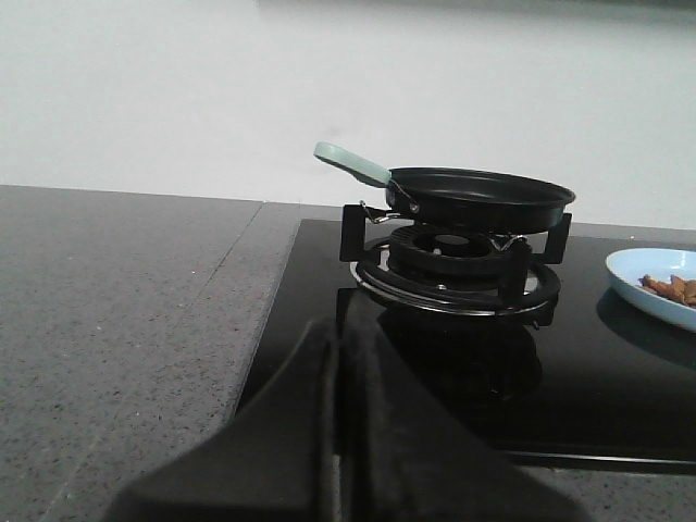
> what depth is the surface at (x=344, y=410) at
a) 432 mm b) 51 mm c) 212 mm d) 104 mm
d)
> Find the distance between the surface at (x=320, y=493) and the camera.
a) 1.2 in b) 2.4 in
b)
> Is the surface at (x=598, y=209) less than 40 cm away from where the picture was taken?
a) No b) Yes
a)
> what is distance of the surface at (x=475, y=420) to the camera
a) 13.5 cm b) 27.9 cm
b)
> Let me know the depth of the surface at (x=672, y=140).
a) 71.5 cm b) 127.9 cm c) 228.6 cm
a)
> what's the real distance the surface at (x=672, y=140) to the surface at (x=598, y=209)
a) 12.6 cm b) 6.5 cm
a)
